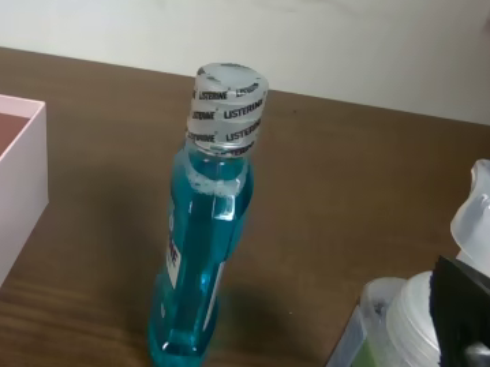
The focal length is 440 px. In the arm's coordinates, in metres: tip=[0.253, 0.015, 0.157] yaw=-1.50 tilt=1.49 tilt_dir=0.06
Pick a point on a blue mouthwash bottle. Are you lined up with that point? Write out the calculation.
Blue mouthwash bottle: at (209, 238)
Where the gripper would land if lowered straight down: below the image
Offset right in the image ≈ 0.019 m
Offset up in the image ≈ 0.079 m
Image right, in the arm's axes = (cos(yaw), sin(yaw)) = (cos(-1.50), sin(-1.50)) = (0.071, -0.997)
Image up, in the arm's axes = (-sin(yaw), cos(yaw)) = (0.997, 0.071)
Move = offset right × image right + offset up × image up = 0.019 × (0.071, -0.997) + 0.079 × (0.997, 0.071) = (0.080, -0.013) m
Goal = tip + move = (0.253, 0.015) + (0.080, -0.013) = (0.333, 0.002) m
Length of the move = √(0.080² + (-0.013)²) = 0.081 m
Lined up (within 0.02 m)? 0.081 ≥ 0.02, so no
